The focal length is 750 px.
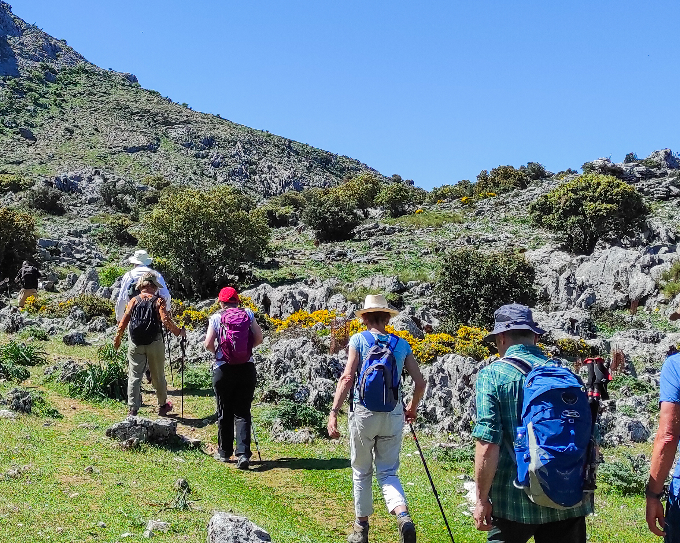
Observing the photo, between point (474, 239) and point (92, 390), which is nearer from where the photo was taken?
point (92, 390)

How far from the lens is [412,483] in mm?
9548

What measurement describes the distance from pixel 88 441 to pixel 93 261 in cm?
2744

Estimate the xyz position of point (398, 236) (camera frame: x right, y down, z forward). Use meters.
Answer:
(3.27, -2.01, 42.94)

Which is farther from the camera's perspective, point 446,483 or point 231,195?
point 231,195

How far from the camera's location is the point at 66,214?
55.7 metres

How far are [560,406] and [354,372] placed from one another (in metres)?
2.81

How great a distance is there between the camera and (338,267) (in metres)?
34.4

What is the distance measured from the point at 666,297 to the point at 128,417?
21621 millimetres

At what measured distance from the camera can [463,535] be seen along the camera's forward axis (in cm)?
770

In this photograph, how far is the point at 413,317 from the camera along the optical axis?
22570 millimetres

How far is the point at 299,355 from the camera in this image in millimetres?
15671

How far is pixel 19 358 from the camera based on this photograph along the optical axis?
48.0 ft

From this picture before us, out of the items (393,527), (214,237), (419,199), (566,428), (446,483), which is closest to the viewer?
(566,428)

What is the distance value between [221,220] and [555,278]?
1340 centimetres

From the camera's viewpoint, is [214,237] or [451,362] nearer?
[451,362]

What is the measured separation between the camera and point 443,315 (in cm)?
2369

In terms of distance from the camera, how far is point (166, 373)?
16304 millimetres

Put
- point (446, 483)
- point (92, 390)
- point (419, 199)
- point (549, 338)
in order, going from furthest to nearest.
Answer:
point (419, 199) → point (549, 338) → point (92, 390) → point (446, 483)

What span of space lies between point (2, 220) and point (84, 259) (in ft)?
16.5

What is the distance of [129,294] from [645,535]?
7.92 m

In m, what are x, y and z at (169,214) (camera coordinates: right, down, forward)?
(-7.06, -2.37, 30.40)

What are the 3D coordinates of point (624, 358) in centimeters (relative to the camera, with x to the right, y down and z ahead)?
(676, 207, 1858)
